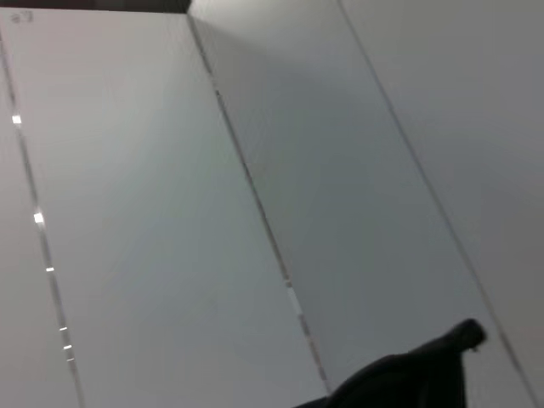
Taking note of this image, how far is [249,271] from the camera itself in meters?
0.974

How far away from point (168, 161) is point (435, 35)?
551 millimetres

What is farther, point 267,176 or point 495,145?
point 267,176

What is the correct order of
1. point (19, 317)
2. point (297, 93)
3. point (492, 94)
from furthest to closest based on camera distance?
point (297, 93) > point (19, 317) > point (492, 94)

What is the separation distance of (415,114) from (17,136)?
66.3cm

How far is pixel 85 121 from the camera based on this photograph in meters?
0.962

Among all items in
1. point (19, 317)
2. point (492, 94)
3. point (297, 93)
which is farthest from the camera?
point (297, 93)

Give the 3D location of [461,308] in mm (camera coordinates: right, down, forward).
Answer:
(244, 137, 688)

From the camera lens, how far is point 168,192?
3.195ft

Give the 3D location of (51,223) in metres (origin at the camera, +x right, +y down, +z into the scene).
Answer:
(-0.373, 0.031, 0.856)

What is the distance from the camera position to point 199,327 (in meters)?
0.889

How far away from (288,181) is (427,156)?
1.040ft

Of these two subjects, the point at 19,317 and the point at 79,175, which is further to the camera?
the point at 79,175

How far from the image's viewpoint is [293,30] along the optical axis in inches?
34.89

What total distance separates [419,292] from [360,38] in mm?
382

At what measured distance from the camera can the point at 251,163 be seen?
1052 mm

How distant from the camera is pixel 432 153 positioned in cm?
69.1

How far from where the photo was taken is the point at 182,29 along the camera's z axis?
1.168 meters

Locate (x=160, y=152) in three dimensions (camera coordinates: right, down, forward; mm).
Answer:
(-229, -103, 1003)

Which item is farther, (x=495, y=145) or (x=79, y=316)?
(x=79, y=316)

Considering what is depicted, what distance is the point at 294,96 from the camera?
0.909m

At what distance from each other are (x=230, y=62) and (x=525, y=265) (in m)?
0.701

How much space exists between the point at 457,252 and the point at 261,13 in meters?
0.565
